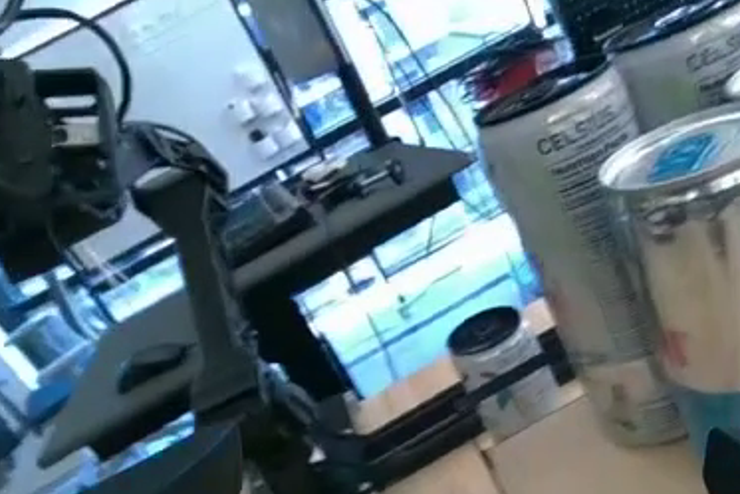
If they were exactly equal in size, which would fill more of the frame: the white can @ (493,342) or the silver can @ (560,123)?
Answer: The silver can
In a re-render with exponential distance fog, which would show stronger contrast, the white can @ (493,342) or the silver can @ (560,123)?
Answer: The silver can
